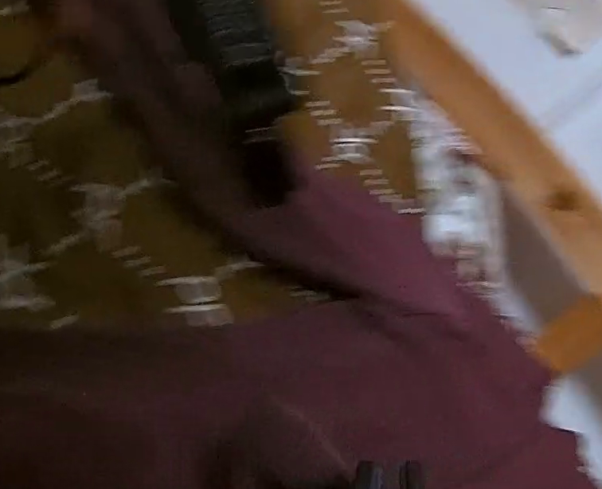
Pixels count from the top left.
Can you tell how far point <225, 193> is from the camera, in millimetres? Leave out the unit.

352

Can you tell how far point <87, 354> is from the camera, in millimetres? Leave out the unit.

222

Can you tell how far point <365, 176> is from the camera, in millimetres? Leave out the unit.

469

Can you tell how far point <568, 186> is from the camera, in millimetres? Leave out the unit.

518

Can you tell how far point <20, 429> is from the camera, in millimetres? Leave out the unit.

175

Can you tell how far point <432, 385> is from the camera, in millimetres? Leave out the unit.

321

